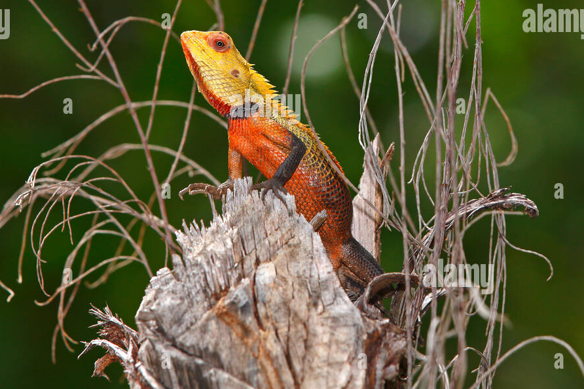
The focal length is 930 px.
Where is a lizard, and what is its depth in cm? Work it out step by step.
Pixel: (276, 150)
Endpoints: (187, 31), (370, 278)
Apparent size = √((370 − 187)² + (278 − 31)²) = 307 px
Physical size ≈ 11.0 cm
Depth = focal length × physical size ÷ apparent size = 930 × 11.0 ÷ 307 = 33.3 cm
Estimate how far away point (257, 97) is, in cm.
34.3
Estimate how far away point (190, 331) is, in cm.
24.5
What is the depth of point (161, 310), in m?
0.248
